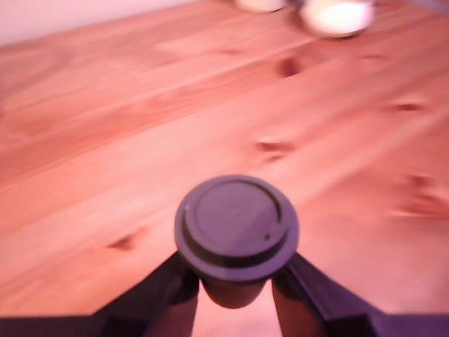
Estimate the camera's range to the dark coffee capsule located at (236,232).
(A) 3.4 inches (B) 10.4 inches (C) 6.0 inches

A

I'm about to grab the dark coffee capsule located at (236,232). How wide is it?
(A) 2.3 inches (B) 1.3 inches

B

